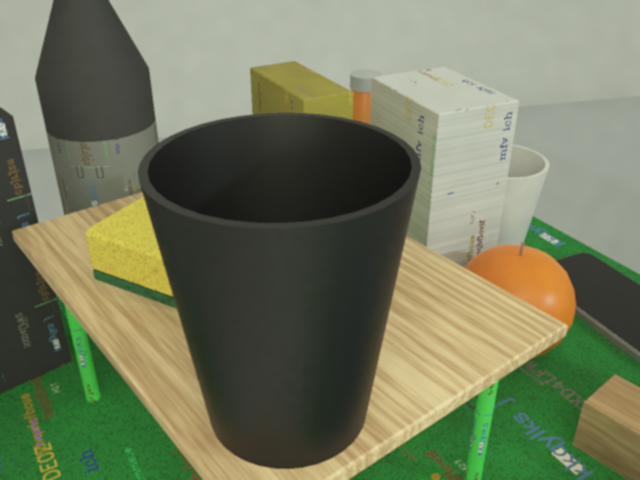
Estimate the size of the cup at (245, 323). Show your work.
Real size ≈ 12.7 cm
Endpoints: (219, 441), (292, 113)
Size in the image = √((292 − 219)² + (441 − 113)²) = 336 px
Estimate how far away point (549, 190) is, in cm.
274.8
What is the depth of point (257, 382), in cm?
21.9
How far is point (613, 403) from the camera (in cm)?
39.9
